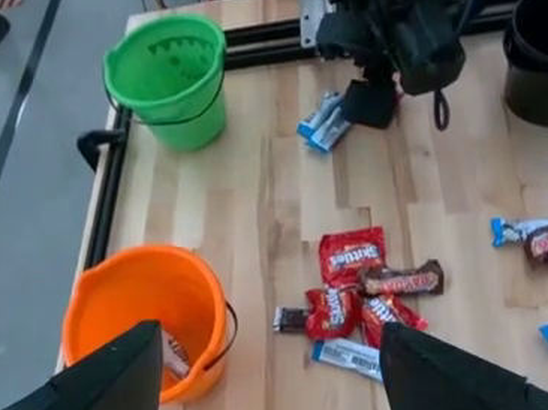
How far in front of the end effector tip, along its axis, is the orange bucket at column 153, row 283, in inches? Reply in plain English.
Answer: 16.0 inches more.
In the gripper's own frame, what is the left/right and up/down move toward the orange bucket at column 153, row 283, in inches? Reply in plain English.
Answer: It's 3.8 inches to the left and 6.2 inches down.
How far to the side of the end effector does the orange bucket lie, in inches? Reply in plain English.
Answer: That's 3.8 inches to the left.
